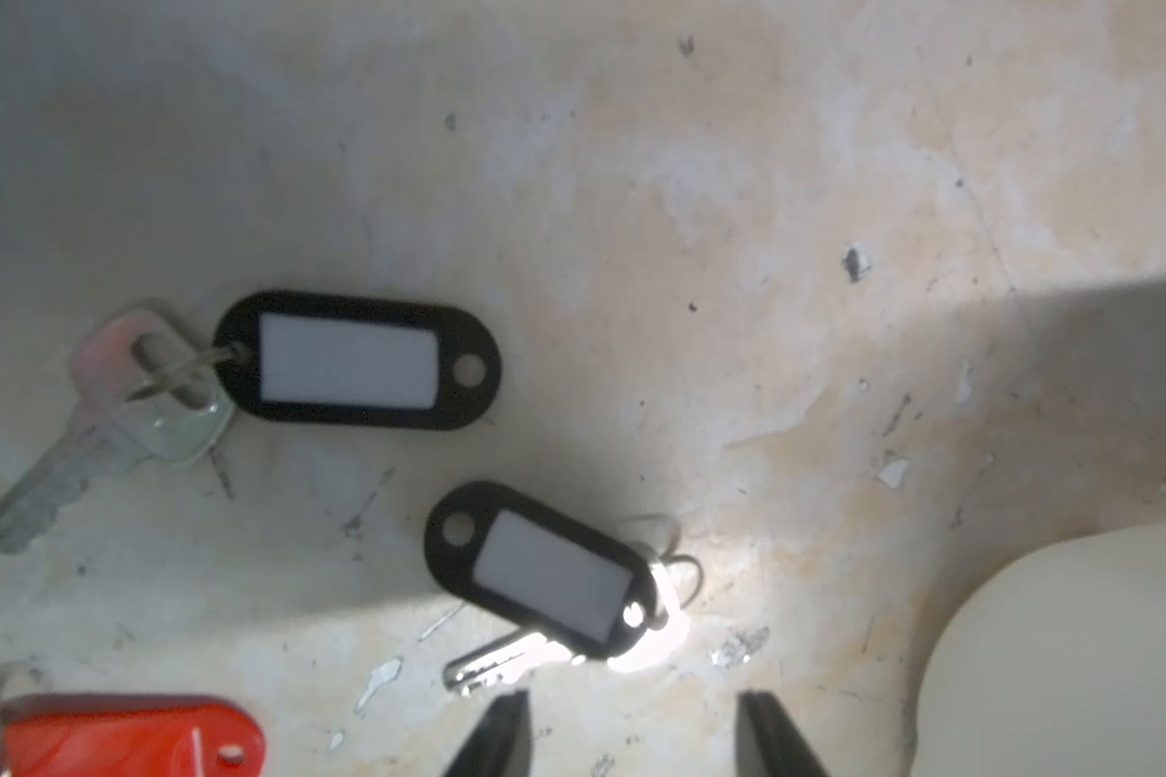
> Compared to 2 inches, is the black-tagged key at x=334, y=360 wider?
no
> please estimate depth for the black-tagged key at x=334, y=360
Estimated at 10.3 centimetres.
